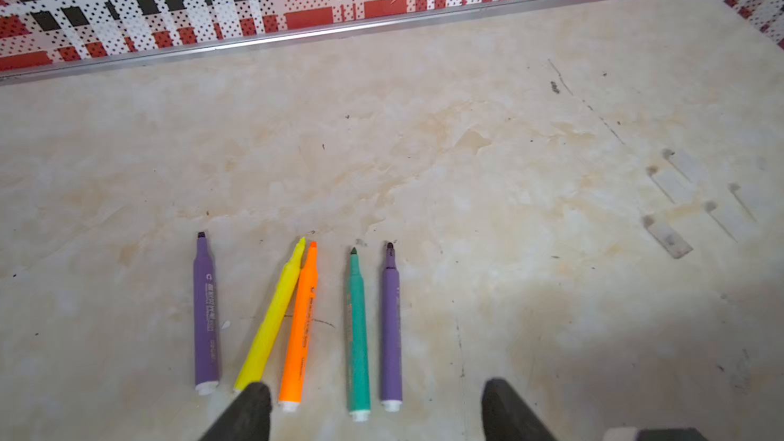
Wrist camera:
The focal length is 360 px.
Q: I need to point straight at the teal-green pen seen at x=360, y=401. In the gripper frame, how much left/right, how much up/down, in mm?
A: 10 millimeters left; 147 millimeters down.
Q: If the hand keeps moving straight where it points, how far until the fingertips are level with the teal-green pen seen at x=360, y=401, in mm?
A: 103 millimeters forward.
